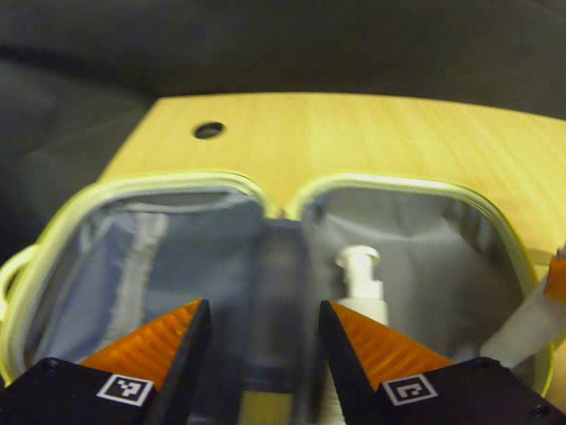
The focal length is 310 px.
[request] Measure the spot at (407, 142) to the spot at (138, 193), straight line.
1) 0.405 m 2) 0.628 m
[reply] 1) 0.405 m
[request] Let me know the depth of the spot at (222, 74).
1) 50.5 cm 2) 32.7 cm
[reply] 1) 50.5 cm
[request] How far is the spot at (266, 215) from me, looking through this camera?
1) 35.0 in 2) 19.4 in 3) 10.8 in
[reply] 3) 10.8 in
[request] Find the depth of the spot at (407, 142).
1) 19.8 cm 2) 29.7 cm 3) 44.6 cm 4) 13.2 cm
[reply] 3) 44.6 cm
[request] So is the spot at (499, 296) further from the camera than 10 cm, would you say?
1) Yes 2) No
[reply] 1) Yes
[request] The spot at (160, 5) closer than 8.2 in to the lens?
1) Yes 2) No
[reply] 2) No
